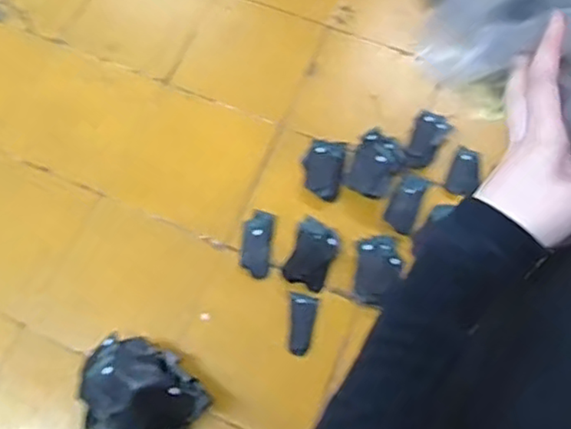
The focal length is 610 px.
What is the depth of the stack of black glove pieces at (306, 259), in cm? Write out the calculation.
Edge pixels: (317, 220), (291, 283)
Actual size ~ 9.3 cm
Apparent size = sqrt((317 - 291)**2 + (283 - 220)**2) = 68 px
Distance = focal length * actual size / apparent size = 610 * 9.3 / 68 = 83.4 cm
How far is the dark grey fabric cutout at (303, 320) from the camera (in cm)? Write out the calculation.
Edge pixels: (304, 293), (302, 356)
Actual size ~ 8.3 cm
Apparent size = sqrt((304 - 302)**2 + (356 - 293)**2) = 63 px
Distance = focal length * actual size / apparent size = 610 * 8.3 / 63 = 80.4 cm
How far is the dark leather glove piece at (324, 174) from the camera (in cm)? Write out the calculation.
Edge pixels: (324, 140), (324, 201)
Actual size ~ 8.8 cm
Apparent size = 201 - 140 = 61 px
Distance = focal length * actual size / apparent size = 610 * 8.8 / 61 = 88.0 cm
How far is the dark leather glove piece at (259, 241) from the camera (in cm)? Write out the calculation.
Edge pixels: (260, 210), (253, 278)
Actual size ~ 9.4 cm
Apparent size = sqrt((260 - 253)**2 + (278 - 210)**2) = 68 px
Distance = focal length * actual size / apparent size = 610 * 9.4 / 68 = 84.3 cm
